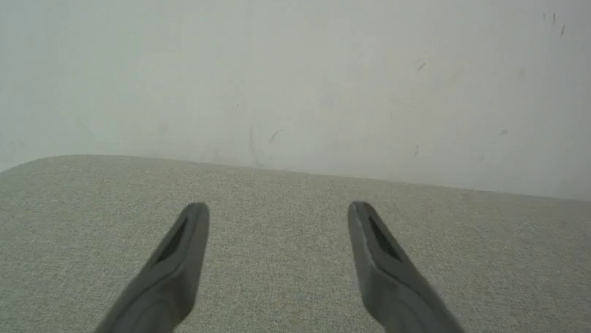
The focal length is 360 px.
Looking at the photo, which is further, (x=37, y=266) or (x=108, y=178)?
(x=108, y=178)

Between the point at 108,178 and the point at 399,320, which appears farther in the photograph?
the point at 108,178

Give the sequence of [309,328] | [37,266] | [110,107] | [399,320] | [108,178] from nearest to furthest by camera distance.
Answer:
[399,320] → [309,328] → [37,266] → [108,178] → [110,107]

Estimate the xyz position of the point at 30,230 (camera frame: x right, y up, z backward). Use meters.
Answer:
(-0.232, -0.057, -0.308)

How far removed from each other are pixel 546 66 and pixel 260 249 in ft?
1.606

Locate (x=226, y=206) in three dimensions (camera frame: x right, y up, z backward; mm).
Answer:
(-70, -40, -359)

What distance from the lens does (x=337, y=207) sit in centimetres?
36.4

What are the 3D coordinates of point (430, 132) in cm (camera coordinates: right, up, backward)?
(21.1, 5.4, -56.8)

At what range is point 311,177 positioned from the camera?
420mm

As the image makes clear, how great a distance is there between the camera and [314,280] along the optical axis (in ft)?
0.878

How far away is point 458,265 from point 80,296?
0.927 feet

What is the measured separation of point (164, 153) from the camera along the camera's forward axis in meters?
0.608

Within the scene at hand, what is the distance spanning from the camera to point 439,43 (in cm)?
50.1

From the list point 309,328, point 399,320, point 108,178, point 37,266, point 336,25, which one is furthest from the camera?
point 336,25

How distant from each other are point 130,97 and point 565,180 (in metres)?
0.726

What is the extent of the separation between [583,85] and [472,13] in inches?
8.17

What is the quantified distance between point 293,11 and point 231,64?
0.388 ft

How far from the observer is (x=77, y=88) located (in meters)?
0.557

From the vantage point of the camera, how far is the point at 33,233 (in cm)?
30.4

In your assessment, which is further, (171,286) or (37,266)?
(37,266)

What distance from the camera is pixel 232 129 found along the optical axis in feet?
1.910

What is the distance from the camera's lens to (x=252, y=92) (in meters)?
0.549

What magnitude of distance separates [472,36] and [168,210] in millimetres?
454
